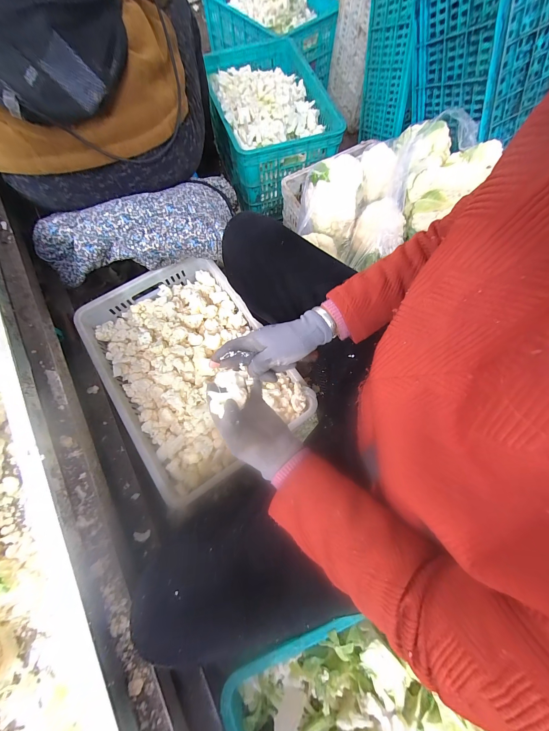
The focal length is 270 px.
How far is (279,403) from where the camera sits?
0.568 metres

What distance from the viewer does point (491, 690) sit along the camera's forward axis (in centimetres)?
16.4

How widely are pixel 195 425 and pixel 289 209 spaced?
2.169ft

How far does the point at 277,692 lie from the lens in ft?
1.418

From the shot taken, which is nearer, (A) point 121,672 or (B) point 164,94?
(A) point 121,672

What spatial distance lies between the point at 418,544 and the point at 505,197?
0.975ft

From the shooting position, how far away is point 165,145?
1.776 ft

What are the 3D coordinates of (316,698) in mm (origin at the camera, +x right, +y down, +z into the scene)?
(68, 543, 430)

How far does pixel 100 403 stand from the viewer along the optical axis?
0.587 meters

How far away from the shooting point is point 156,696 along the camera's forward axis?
0.323 metres

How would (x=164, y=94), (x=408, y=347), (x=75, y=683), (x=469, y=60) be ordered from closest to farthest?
(x=408, y=347)
(x=75, y=683)
(x=164, y=94)
(x=469, y=60)

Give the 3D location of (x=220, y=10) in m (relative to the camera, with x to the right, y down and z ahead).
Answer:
(-0.243, -1.593, 1.203)

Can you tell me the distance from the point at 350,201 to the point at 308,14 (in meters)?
1.094

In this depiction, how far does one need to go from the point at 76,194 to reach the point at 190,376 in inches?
18.03

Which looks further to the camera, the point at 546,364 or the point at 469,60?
the point at 469,60

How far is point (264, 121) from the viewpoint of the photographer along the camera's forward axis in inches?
33.02

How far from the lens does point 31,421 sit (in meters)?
0.368

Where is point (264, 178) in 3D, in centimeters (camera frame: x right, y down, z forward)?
(-3.2, -61.7, 88.4)

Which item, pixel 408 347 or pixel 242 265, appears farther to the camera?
pixel 242 265

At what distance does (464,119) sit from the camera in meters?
0.584

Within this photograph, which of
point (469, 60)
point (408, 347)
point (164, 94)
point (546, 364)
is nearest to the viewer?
point (546, 364)

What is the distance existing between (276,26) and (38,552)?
69.52 inches
